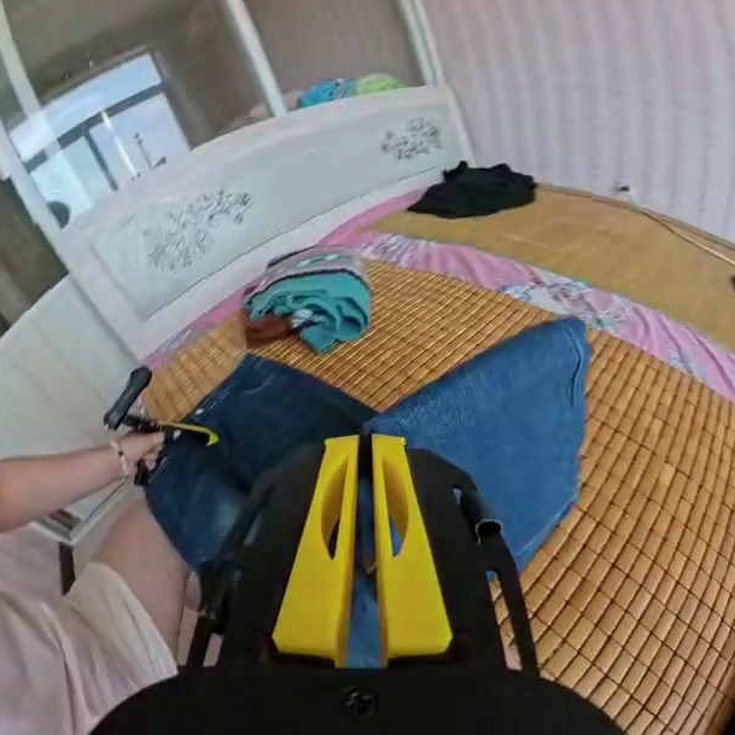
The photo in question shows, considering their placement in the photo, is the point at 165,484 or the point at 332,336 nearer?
the point at 165,484

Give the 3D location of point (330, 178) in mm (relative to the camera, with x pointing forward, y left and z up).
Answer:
(1404, 159, 843)

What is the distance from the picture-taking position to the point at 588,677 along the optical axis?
0.235 meters

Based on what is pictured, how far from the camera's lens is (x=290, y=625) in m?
0.052

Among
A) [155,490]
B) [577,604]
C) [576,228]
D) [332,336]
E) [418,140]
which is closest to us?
[577,604]

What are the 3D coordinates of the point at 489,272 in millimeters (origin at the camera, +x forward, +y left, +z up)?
(960, -354, 290)

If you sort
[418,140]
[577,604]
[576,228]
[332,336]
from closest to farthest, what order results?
[577,604]
[332,336]
[576,228]
[418,140]

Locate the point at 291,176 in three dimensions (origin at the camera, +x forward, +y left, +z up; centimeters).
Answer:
(130.6, 30.6, 80.3)

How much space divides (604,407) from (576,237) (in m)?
0.818

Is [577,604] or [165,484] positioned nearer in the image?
[577,604]

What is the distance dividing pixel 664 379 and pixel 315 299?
2.606 ft

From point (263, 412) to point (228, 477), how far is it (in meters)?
0.168

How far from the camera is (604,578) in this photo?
325 millimetres

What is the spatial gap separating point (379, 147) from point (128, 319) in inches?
52.08

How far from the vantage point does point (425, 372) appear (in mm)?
698

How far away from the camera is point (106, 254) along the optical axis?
98.5 cm

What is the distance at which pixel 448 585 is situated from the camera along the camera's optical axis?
0.199ft

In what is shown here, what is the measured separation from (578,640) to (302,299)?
85.3 cm

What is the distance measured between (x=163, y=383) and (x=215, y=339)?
0.719ft

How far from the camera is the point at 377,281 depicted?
106.0 centimetres

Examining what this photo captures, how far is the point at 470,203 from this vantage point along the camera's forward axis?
1.400m

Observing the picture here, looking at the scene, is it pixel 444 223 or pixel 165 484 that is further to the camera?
pixel 444 223

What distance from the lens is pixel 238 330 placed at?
1055mm
